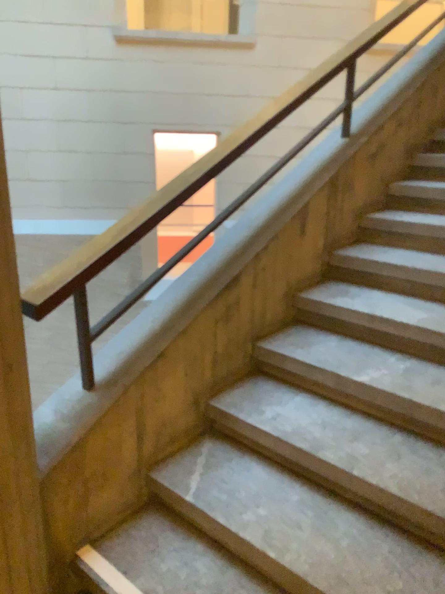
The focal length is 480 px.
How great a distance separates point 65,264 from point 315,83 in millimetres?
1473

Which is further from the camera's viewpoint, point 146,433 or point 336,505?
point 146,433

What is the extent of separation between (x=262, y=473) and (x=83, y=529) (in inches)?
25.3

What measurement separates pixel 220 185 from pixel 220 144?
0.56ft

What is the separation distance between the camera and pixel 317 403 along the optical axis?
1968mm

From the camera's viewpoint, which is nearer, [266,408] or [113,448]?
[113,448]

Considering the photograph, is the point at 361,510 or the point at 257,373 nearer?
the point at 361,510

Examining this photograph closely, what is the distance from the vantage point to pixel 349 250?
2.58 metres

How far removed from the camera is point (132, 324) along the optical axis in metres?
1.88

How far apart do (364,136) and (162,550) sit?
2.21 metres

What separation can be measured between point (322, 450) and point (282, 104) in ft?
4.68

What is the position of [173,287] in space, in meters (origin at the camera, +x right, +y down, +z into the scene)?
(-0.20, -0.01, 1.99)

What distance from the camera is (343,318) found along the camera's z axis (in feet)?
7.23

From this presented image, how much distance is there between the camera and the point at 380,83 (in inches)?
115

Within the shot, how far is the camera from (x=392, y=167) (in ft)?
9.68

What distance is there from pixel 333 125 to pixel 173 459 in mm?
1887

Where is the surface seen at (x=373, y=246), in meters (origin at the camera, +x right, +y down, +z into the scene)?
(0.82, -0.24, 2.62)

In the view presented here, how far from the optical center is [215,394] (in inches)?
79.6

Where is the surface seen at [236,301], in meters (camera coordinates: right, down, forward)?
(0.06, 0.05, 2.03)

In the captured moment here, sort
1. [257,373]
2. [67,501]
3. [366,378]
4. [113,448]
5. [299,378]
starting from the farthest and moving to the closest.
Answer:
[257,373] > [299,378] > [366,378] > [113,448] > [67,501]

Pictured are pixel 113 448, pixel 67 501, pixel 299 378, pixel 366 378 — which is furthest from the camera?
pixel 299 378

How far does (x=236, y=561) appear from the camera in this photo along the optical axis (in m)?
1.59

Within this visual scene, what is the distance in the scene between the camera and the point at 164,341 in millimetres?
1761
